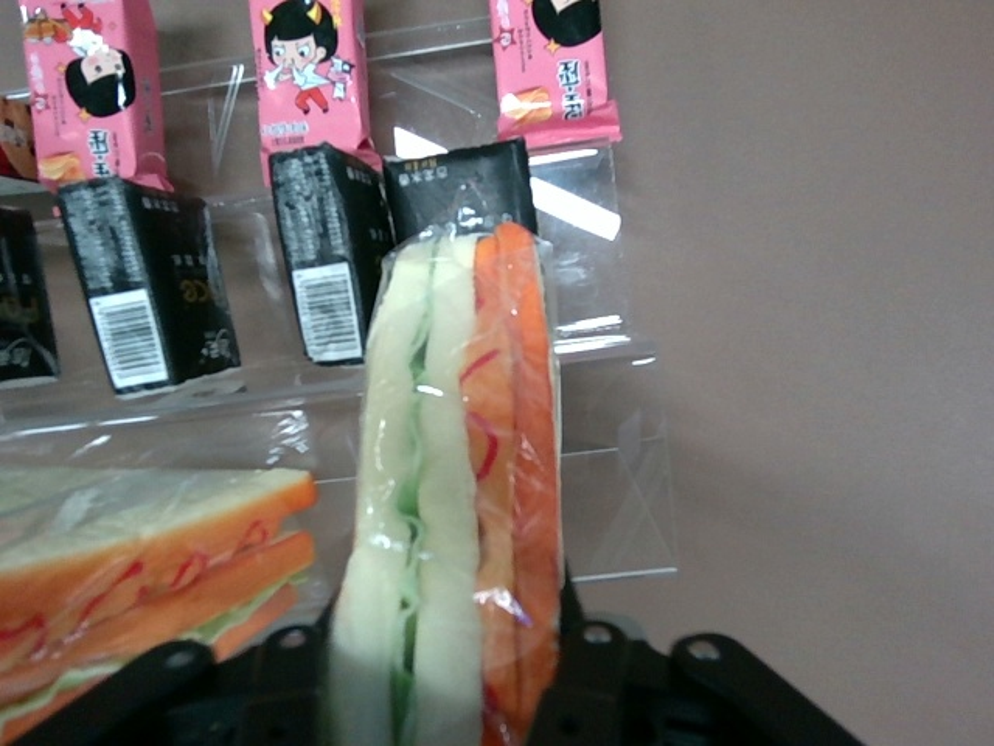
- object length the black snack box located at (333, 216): 7 centimeters
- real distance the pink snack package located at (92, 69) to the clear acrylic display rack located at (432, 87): 16 centimeters
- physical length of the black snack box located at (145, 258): 7 centimeters
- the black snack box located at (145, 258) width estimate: 5 centimeters
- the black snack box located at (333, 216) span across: 4 centimeters
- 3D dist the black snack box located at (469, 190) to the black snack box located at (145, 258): 12 centimeters
